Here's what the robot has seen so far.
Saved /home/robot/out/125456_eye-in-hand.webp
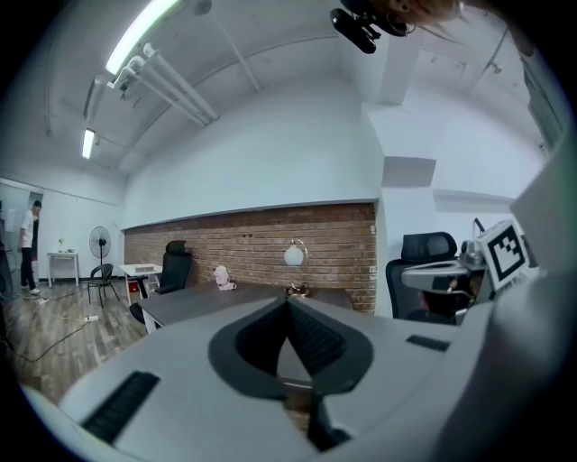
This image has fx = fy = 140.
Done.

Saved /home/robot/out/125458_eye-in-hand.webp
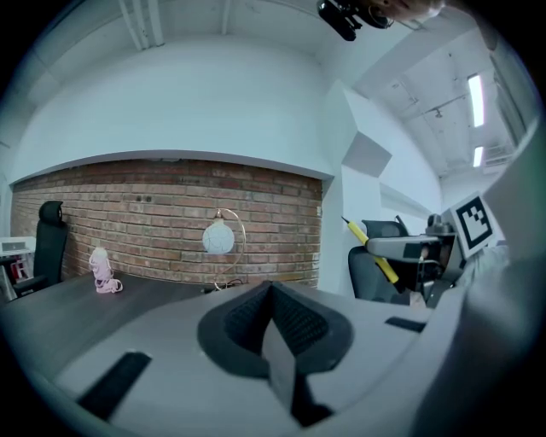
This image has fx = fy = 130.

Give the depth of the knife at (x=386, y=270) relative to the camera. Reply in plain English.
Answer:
I'd say 144 millimetres.
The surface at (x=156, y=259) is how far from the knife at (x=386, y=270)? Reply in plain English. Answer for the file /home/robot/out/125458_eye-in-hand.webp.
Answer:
Looks like 899 millimetres.
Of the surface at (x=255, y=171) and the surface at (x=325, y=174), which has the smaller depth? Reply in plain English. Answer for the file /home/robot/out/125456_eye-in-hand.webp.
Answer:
The surface at (x=325, y=174) sits closer.
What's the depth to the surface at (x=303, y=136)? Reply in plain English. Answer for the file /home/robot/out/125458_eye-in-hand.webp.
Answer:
I'd estimate 678 millimetres.
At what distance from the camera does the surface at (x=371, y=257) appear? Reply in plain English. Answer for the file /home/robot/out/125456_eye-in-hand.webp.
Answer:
Approximately 936 millimetres.
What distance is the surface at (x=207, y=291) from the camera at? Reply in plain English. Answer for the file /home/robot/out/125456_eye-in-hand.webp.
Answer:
Close to 880 millimetres.
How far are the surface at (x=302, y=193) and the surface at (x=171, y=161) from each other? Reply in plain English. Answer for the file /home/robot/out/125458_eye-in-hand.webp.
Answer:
Just about 816 millimetres.
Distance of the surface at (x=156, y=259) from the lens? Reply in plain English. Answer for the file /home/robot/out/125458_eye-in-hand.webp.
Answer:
Approximately 540 millimetres.
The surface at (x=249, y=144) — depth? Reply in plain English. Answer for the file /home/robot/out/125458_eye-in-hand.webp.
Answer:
That's 581 millimetres.
